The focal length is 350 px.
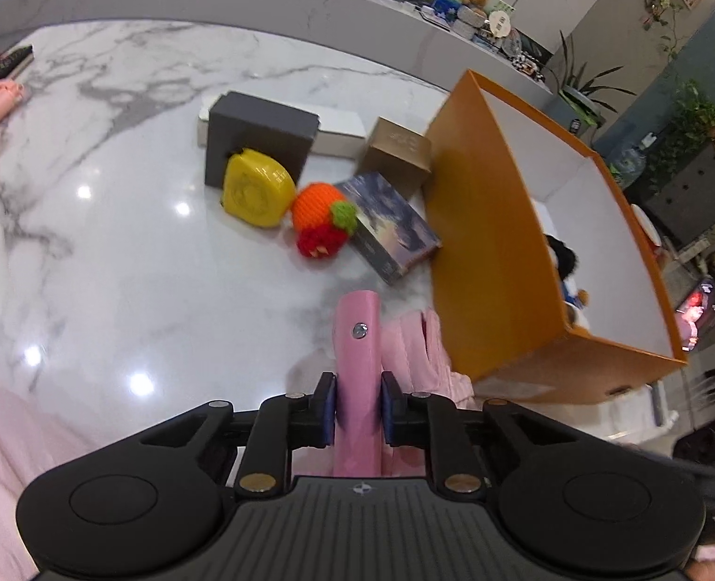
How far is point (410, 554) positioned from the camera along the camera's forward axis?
4.2 cm

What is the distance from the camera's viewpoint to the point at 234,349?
0.195 metres

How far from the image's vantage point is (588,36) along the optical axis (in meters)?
1.236

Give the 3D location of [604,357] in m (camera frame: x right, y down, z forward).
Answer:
(0.149, 0.040, 0.170)

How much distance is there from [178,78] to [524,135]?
398 mm

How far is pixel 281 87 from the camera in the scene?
34.4 cm

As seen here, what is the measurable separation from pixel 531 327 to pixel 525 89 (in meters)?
1.850

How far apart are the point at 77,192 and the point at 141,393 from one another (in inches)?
6.61

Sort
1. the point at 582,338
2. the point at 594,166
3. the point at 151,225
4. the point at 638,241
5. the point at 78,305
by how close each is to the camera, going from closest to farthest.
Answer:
the point at 582,338 < the point at 78,305 < the point at 151,225 < the point at 638,241 < the point at 594,166

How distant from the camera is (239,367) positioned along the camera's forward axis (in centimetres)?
19.1

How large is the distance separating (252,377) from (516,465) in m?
0.159

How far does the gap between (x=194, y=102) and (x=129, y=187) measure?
0.429 feet

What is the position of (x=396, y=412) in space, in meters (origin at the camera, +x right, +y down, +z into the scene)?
(0.012, 0.037, 0.101)

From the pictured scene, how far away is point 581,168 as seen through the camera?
364 mm

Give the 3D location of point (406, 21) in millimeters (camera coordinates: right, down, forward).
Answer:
(215, -1205, 1215)

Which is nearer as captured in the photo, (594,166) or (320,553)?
(320,553)

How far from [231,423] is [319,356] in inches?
4.94

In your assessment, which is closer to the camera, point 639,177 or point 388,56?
point 388,56

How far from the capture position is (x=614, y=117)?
1712mm

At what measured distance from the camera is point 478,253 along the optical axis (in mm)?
219

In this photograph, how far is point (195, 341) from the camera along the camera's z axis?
18.8cm

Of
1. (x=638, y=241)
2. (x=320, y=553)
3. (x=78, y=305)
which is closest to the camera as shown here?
(x=320, y=553)

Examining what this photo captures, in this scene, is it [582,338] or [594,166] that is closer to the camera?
[582,338]
